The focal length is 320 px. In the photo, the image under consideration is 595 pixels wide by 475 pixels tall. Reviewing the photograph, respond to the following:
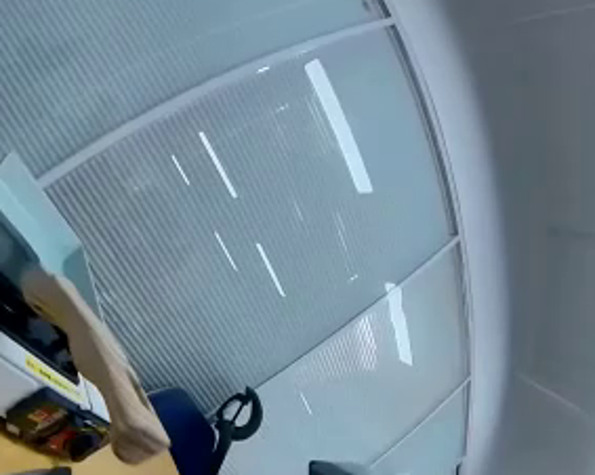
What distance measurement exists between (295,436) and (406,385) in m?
0.711

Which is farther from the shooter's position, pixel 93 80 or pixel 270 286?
pixel 270 286

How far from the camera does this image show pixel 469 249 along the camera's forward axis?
1.787m

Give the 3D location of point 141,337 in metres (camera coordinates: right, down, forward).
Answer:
(-0.511, 0.321, 0.928)

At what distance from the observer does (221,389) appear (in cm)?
108.8

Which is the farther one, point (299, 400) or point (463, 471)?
point (463, 471)

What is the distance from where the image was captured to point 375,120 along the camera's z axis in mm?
1350

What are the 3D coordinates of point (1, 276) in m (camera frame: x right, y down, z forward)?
(-0.214, 0.016, 0.169)

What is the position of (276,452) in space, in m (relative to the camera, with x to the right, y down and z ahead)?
(-0.052, 0.986, 1.260)

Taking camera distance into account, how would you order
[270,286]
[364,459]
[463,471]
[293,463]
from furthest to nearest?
[463,471]
[364,459]
[293,463]
[270,286]

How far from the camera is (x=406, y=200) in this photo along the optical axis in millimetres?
1472

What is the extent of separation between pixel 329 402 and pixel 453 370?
0.974 m

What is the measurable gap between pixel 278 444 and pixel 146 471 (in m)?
1.019

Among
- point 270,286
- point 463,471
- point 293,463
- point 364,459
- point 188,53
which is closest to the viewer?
point 188,53

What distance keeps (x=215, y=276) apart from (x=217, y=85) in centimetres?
63.2

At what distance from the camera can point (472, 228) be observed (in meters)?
1.783

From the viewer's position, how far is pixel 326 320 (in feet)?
4.274

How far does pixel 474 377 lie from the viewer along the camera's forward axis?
201.5 cm

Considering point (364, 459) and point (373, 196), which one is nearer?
point (373, 196)

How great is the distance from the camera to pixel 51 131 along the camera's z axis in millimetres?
763

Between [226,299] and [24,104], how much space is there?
2.962 ft

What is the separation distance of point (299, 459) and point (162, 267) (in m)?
1.162

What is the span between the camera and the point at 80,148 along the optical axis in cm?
81.1
